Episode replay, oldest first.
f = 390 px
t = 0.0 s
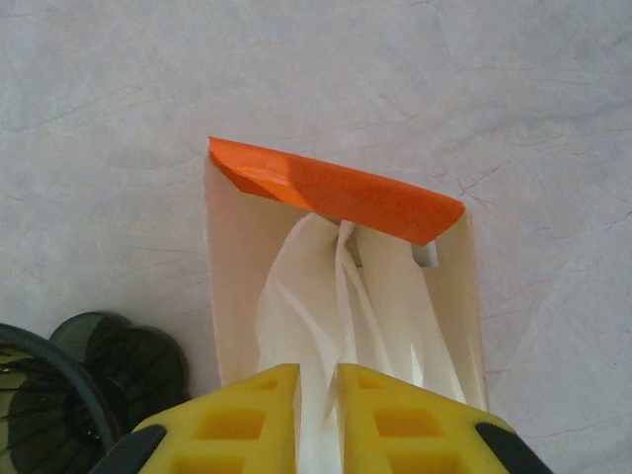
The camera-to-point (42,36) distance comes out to 22.1cm.
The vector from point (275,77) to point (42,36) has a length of 13.9cm.
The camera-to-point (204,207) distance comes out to 20.8cm.
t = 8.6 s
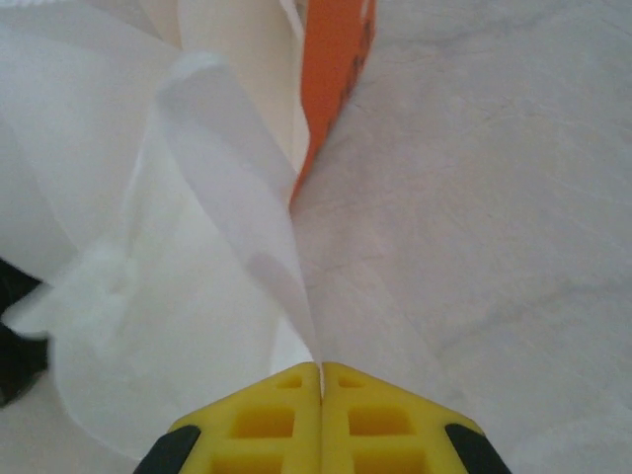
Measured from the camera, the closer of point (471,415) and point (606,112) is point (471,415).
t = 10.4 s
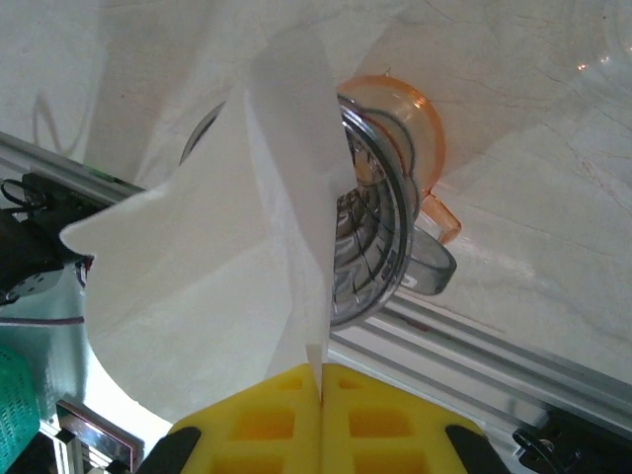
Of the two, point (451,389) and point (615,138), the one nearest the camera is point (615,138).
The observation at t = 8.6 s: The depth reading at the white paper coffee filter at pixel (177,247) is 19.3cm.
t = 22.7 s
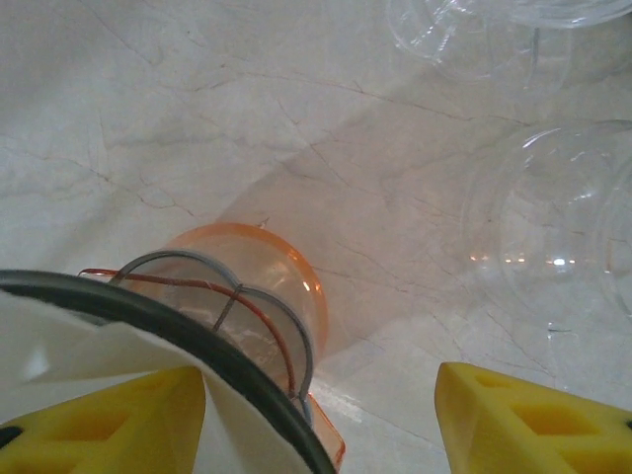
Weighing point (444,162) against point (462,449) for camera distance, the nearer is point (462,449).
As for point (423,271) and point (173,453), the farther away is point (423,271).
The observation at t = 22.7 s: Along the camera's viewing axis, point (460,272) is 21.8cm out.
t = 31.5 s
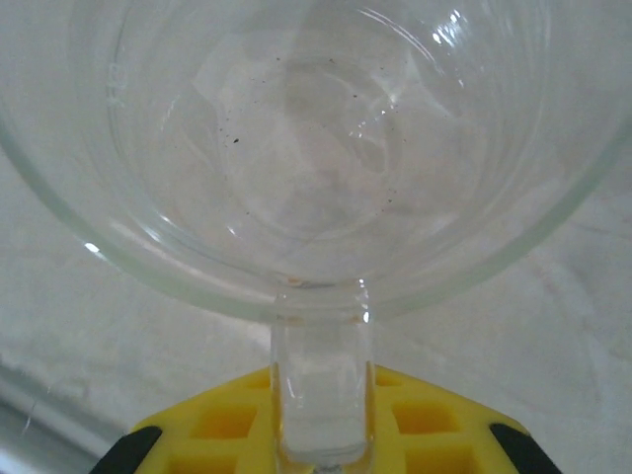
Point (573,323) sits 13.5cm from the camera.
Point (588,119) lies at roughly 12.9cm from the camera.
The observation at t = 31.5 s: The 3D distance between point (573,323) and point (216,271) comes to 12.9cm.
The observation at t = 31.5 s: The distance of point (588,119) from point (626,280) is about 5.7cm.
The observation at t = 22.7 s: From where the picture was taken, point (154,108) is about 21.0cm away.
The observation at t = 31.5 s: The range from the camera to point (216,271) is 14.4cm.
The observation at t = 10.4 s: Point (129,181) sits 40.9cm from the camera.
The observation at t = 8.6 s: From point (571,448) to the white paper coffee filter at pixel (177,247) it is 22.8cm.
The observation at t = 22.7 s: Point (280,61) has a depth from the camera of 20.7cm.
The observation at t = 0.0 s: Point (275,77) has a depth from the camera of 21.1cm.
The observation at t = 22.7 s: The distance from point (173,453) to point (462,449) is 5.8cm.
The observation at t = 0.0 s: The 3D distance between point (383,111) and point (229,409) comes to 17.6cm.
